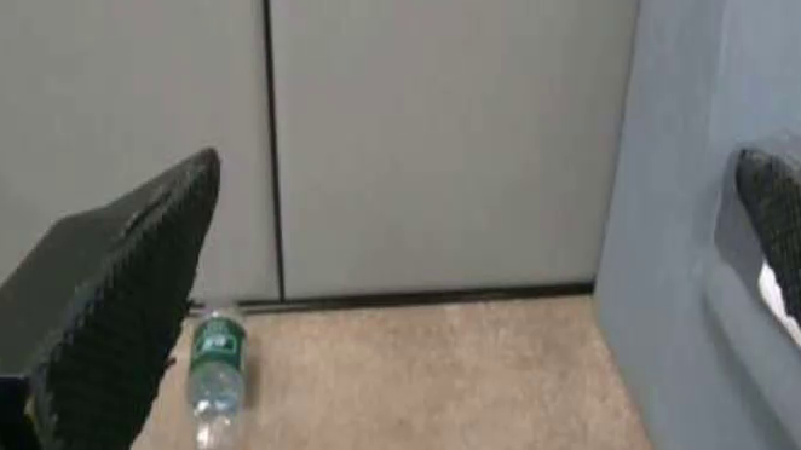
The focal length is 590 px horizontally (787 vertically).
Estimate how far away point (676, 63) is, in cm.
54.7
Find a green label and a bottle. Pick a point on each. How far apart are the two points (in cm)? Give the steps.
Green label: at (219, 339), depth ≈ 61.5 cm
Bottle: at (215, 384), depth ≈ 58.7 cm
Difference in the image plane ≈ 2.8 cm
Depth difference = 61.5 − 58.7 = 2.8 cm
Straight-line distance = √(difference in the image plane² + depth difference²) = √(2.8² + 2.8²) = 4.0 cm
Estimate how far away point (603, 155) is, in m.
0.696
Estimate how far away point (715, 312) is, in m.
0.487
